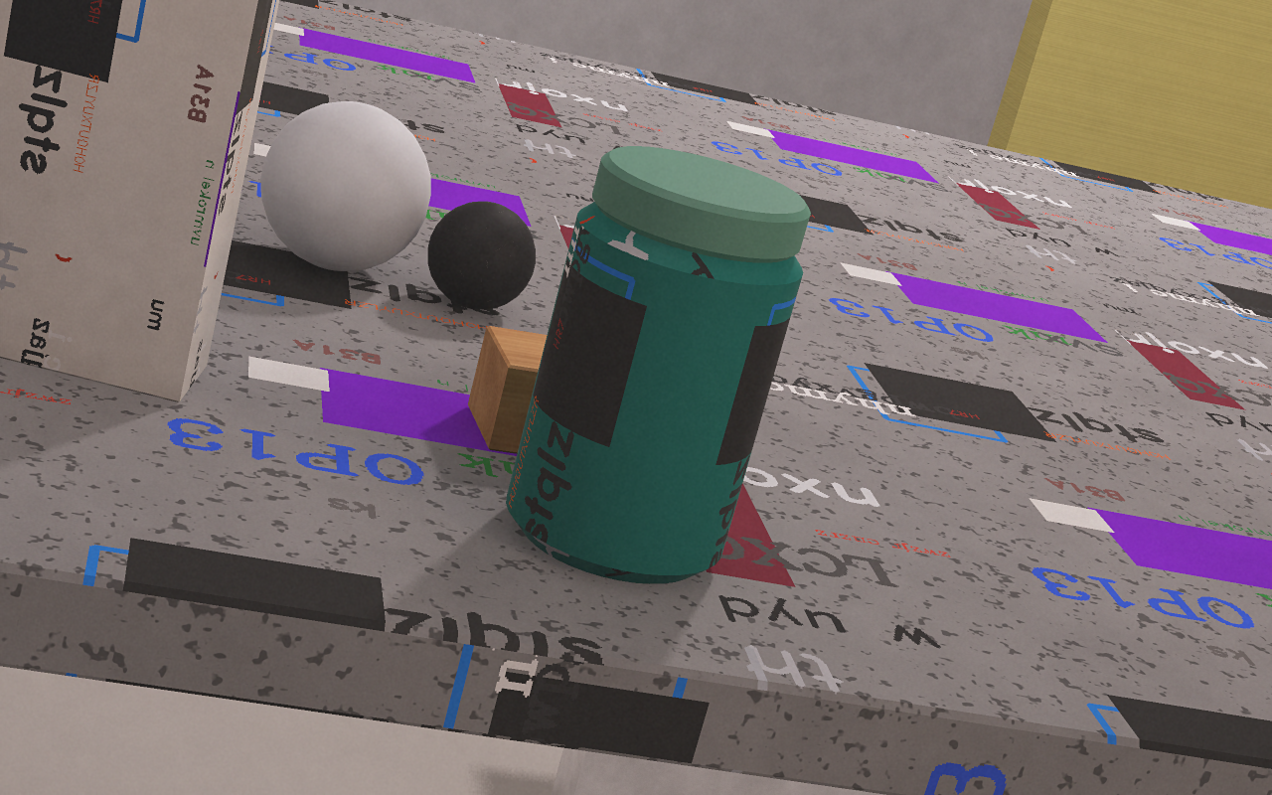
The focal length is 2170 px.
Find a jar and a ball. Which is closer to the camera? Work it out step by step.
Jar: pixel (657, 365), depth ≈ 62.1 cm
Ball: pixel (346, 186), depth ≈ 82.6 cm
Compare the depths: 62.1 < 82.6
Closer: jar
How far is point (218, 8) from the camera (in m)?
0.65
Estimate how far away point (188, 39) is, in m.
0.66
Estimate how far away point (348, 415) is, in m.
0.72
